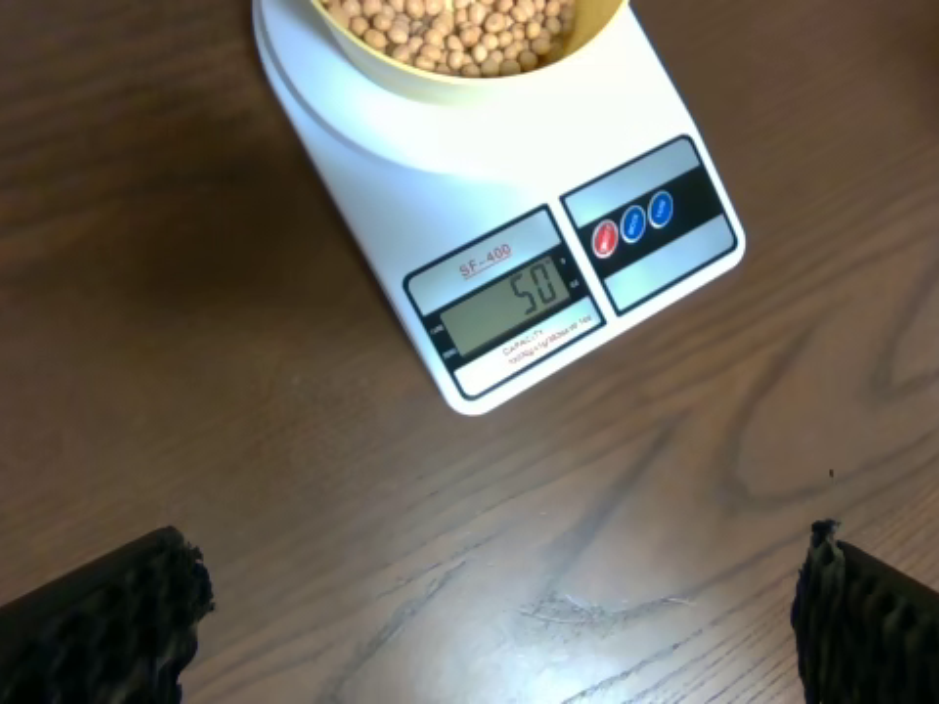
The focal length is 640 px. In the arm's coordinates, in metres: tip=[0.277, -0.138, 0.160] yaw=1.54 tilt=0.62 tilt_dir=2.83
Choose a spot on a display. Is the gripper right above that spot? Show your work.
Display: at (529, 292)
Spot straight below the gripper: (422, 491)
Offset right in the image: about 0.039 m
Offset up in the image: about 0.079 m
Image right, in the arm's axes = (cos(yaw), sin(yaw)) = (cos(1.54), sin(1.54)) = (0.031, 1.000)
Image up, in the arm's axes = (-sin(yaw), cos(yaw)) = (-1.000, 0.031)
Move = offset right * image right + offset up * image up = 0.039 * (0.031, 1.000) + 0.079 * (-1.000, 0.031) = (-0.078, 0.041) m
New position = tip + move = (0.277, -0.138) + (-0.078, 0.041) = (0.199, -0.097) m
Distance to move = sqrt((-0.078)^2 + 0.041^2) = 0.088 m
Lined up (within 0.02 m)? 0.088 >= 0.02, so no
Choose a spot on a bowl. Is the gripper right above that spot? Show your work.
Bowl: at (429, 87)
Spot straight below the gripper: (422, 491)
Offset right in the image: about -0.007 m
Offset up in the image: about 0.131 m
Image right, in the arm's axes = (cos(yaw), sin(yaw)) = (cos(1.54), sin(1.54)) = (0.031, 1.000)
Image up, in the arm's axes = (-sin(yaw), cos(yaw)) = (-1.000, 0.031)
Move = offset right * image right + offset up * image up = -0.007 * (0.031, 1.000) + 0.131 * (-1.000, 0.031) = (-0.131, -0.003) m
New position = tip + move = (0.277, -0.138) + (-0.131, -0.003) = (0.146, -0.141) m
Distance to move = sqrt((-0.131)^2 + (-0.003)^2) = 0.131 m
Lined up (within 0.02 m)? 0.131 >= 0.02, so no
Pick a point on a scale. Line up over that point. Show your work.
Scale: at (536, 212)
Spot straight below the gripper: (422, 491)
Offset right in the image: about 0.041 m
Offset up in the image: about 0.111 m
Image right, in the arm's axes = (cos(yaw), sin(yaw)) = (cos(1.54), sin(1.54)) = (0.031, 1.000)
Image up, in the arm's axes = (-sin(yaw), cos(yaw)) = (-1.000, 0.031)
Move = offset right * image right + offset up * image up = 0.041 * (0.031, 1.000) + 0.111 * (-1.000, 0.031) = (-0.110, 0.044) m
New position = tip + move = (0.277, -0.138) + (-0.110, 0.044) = (0.167, -0.094) m
Distance to move = sqrt((-0.110)^2 + 0.044^2) = 0.118 m
Already lined up (within 0.02 m)? 0.118 >= 0.02, so no
